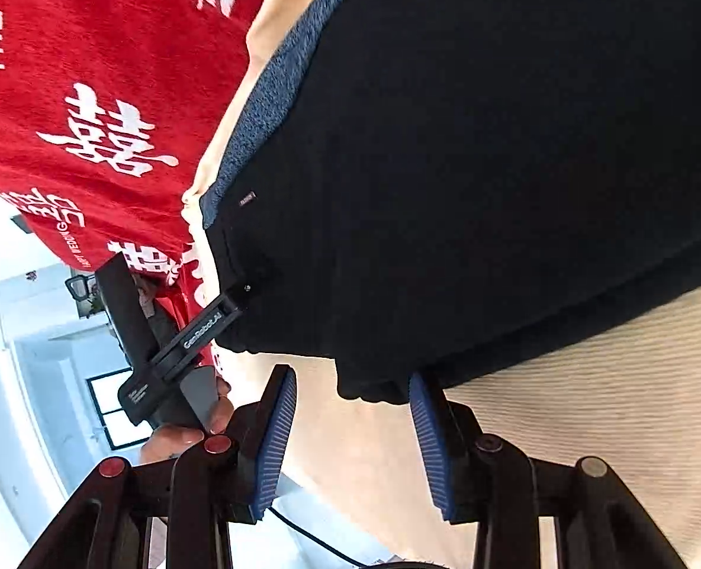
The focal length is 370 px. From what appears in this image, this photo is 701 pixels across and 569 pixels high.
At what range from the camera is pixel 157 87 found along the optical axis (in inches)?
12.34

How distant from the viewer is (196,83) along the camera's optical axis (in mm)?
311

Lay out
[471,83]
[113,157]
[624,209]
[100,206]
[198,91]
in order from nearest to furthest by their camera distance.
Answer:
[624,209] → [471,83] → [198,91] → [113,157] → [100,206]

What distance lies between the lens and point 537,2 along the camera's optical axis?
2.97 inches

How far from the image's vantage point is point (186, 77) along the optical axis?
11.89 inches

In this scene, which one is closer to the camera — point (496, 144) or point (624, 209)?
point (624, 209)

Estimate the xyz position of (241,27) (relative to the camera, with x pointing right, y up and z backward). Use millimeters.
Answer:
(-90, 212, -238)

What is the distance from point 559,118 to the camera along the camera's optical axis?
8.5 cm

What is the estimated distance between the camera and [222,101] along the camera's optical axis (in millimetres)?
344

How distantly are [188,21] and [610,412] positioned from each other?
1.227ft

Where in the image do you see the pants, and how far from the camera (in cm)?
(539,144), 9.3 cm

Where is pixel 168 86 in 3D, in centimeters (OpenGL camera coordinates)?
(-19.4, 21.0, -31.3)

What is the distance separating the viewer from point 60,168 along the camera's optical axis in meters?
0.45

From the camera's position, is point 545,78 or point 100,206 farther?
point 100,206

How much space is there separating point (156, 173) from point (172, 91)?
20.7 cm

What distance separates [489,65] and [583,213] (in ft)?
0.18

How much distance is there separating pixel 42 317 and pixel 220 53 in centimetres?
383.9

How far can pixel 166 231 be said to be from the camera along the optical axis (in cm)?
71.0
